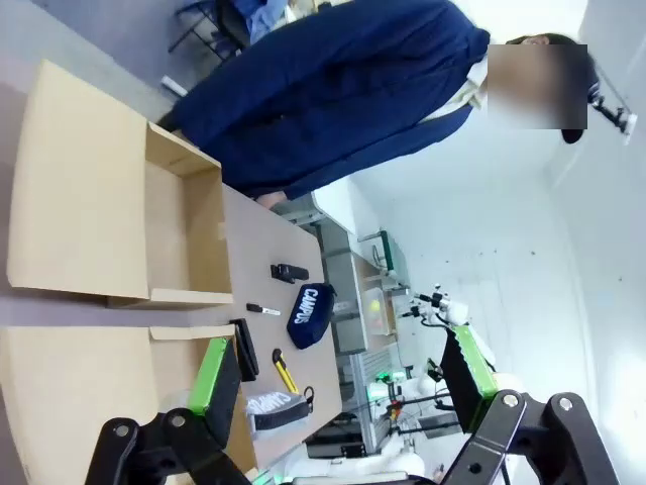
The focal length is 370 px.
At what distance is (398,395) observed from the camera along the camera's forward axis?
197.9 cm

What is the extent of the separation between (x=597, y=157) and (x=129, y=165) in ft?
10.719

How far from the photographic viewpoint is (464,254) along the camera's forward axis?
11.167 ft

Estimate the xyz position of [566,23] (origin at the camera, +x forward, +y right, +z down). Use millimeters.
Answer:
(1736, 1646, -1514)

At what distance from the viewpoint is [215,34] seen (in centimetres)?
214.6

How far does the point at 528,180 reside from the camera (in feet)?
10.933

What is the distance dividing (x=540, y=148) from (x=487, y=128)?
0.705m

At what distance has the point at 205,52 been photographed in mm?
2142

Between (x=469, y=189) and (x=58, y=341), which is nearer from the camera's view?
(x=58, y=341)

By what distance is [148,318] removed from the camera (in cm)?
48.4

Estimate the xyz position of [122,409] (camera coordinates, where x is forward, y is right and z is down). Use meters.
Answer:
(0.306, -0.203, 0.164)

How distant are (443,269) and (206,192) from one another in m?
3.163

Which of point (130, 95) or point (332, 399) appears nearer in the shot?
point (332, 399)

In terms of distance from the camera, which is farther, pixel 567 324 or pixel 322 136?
pixel 567 324

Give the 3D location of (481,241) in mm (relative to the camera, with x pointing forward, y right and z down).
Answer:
(3372, 1559, -58)

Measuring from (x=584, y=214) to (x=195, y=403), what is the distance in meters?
3.596

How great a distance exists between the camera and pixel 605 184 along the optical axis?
7.684 feet

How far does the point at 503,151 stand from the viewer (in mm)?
3063

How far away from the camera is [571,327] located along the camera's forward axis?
9.585 feet

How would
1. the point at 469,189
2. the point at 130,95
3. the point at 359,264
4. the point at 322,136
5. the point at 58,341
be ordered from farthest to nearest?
1. the point at 469,189
2. the point at 359,264
3. the point at 130,95
4. the point at 322,136
5. the point at 58,341

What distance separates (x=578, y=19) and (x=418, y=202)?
2.380m

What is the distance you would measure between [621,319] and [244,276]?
3145 millimetres

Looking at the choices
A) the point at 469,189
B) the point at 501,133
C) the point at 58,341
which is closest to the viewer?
the point at 58,341
